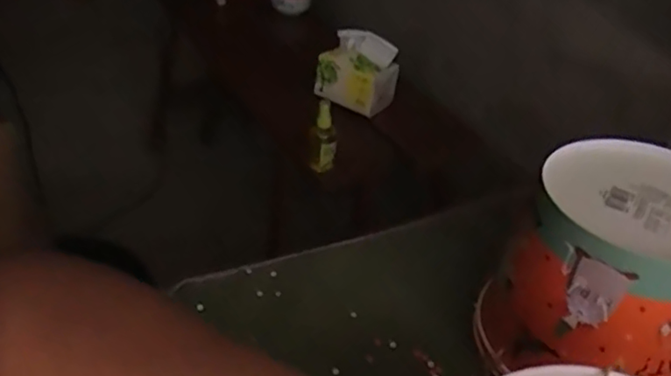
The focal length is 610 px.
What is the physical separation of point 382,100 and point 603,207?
0.786 metres

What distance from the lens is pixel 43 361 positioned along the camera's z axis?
25.8cm

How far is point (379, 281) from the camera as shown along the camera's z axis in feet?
1.674

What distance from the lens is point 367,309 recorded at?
0.497 meters

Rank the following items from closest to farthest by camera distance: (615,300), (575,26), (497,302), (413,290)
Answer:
(615,300) < (497,302) < (413,290) < (575,26)

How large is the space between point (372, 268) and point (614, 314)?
0.676ft

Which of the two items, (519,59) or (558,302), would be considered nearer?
(558,302)

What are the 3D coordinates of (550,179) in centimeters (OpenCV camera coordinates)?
(14.2, -0.6, 40.4)

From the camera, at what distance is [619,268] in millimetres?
355

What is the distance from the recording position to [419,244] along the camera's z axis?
535 millimetres

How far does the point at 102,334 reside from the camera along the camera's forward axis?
25.6 cm

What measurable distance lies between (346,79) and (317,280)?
68.6 centimetres

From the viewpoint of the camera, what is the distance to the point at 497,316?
1.473 feet

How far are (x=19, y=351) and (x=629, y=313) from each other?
32.8 centimetres

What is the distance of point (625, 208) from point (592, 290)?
64 millimetres

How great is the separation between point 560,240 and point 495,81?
106.3 cm

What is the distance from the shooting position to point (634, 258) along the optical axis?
35.0 cm

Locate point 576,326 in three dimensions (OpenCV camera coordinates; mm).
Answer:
(152, 88, 385)

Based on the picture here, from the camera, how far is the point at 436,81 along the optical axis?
57.45 inches

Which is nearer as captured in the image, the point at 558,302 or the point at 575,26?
the point at 558,302

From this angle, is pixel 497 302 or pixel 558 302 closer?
pixel 558 302

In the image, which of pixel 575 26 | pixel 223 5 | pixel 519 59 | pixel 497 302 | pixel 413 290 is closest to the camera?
pixel 497 302

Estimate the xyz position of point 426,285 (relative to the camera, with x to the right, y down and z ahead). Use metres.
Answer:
(0.075, 0.081, 0.508)
